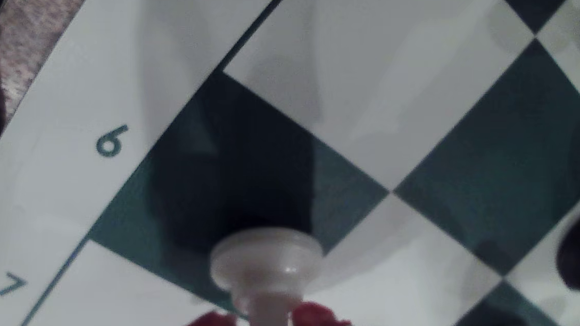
* **range to point column 155, row 166:** 9.8 centimetres
* **straight-line distance point column 477, row 22 to point column 156, row 252:** 6.6 centimetres
* **depth reading for point column 477, row 22:** 9.4 centimetres
* **viewer distance to point column 64, row 307:** 11.1 centimetres
* **estimated 3D distance, point column 155, row 166 to point column 363, row 225:** 3.8 centimetres
* **point-to-point distance point column 64, row 307–point column 400, row 267:** 6.4 centimetres
